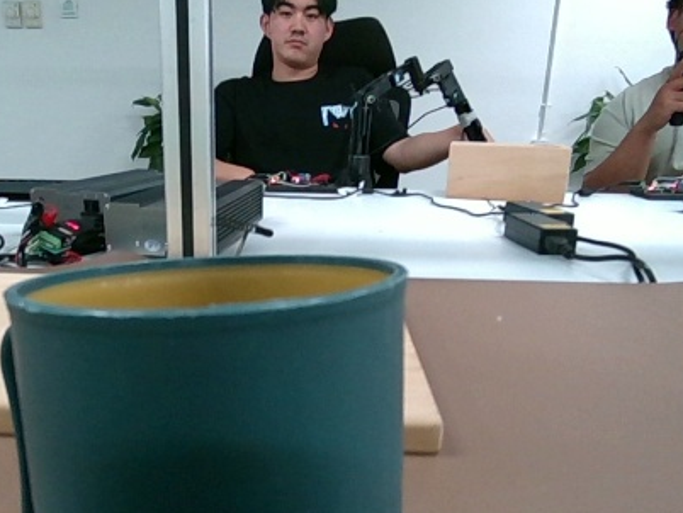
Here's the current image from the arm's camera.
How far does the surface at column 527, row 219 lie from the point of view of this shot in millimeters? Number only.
848

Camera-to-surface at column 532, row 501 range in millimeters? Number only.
279

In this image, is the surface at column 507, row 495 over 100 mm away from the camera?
yes

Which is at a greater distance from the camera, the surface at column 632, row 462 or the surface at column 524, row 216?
surface at column 524, row 216

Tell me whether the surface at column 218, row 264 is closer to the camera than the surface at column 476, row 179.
yes

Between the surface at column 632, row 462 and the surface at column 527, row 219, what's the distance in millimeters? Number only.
558

